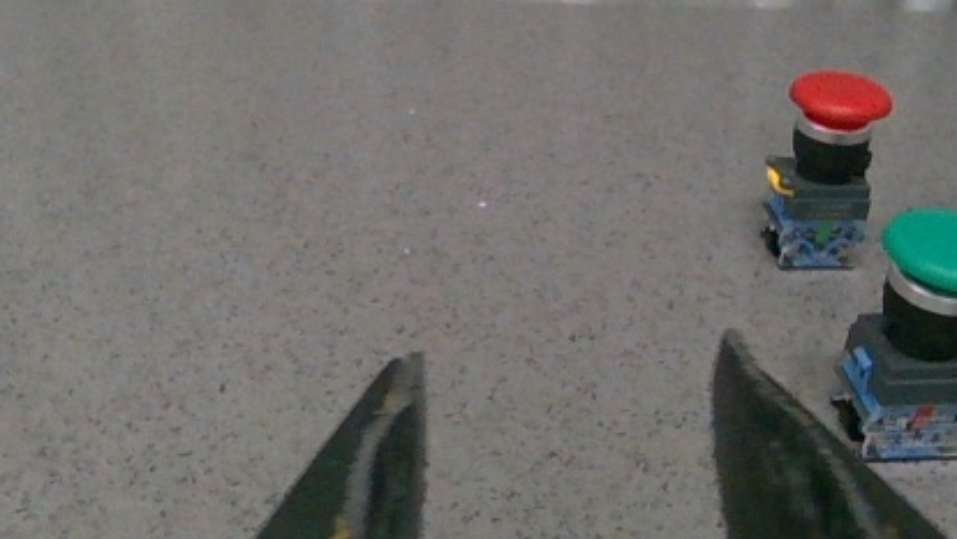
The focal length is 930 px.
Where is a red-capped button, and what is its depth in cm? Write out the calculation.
Pixel: (835, 98)
Opposite edges: (794, 100), (891, 100)
Size in pixels = 891 - 794 = 97 px
Actual size ≈ 3.6 cm
Distance from the camera = focal length × actual size / size in pixels = 930 × 3.6 / 97 = 34.5 cm
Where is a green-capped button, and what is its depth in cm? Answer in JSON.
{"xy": [944, 248], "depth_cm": 26.3}
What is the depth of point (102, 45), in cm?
60.4
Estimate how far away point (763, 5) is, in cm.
68.1
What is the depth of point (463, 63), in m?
0.58
